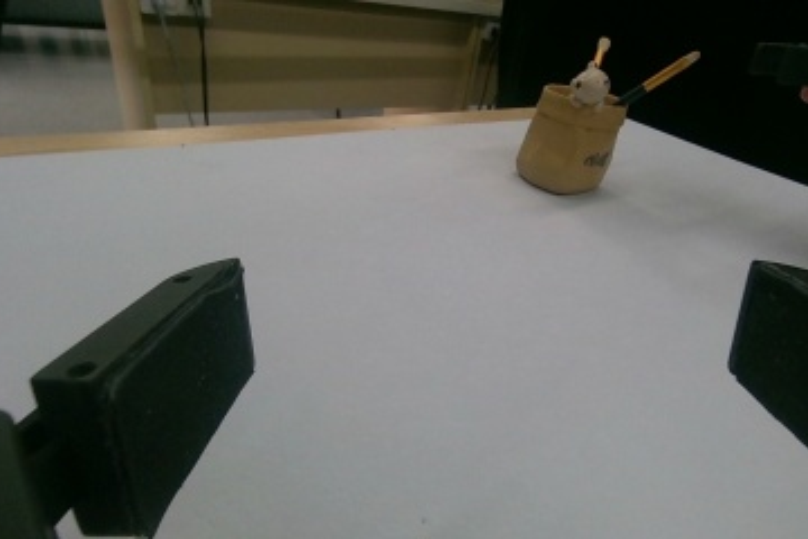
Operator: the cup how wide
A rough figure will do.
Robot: The true width of the cup is 73 mm.
